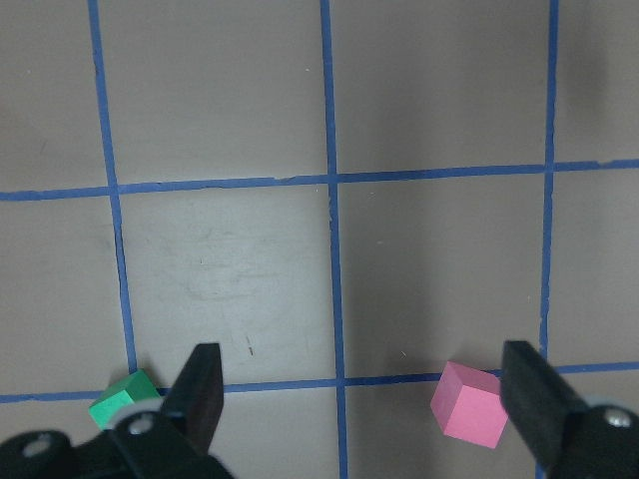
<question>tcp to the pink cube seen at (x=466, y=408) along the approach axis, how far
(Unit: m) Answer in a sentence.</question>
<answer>The approach-axis offset between the TCP and the pink cube seen at (x=466, y=408) is 0.296 m.</answer>
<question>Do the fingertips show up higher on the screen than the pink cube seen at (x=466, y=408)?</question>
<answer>Yes.</answer>
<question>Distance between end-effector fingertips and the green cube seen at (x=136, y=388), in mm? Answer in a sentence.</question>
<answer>The gap between the jaw tips and the green cube seen at (x=136, y=388) is about 432 mm.</answer>
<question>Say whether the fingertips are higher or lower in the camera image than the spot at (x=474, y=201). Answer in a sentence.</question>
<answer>The fingertips are lower in the camera image.</answer>
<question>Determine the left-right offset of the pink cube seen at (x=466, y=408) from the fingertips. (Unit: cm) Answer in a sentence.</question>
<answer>Lining my fingers up with the pink cube seen at (x=466, y=408) takes a sideways move of 12.8 cm to the right.</answer>
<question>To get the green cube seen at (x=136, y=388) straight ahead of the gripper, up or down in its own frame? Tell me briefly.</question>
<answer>It's down in the gripper's frame.</answer>
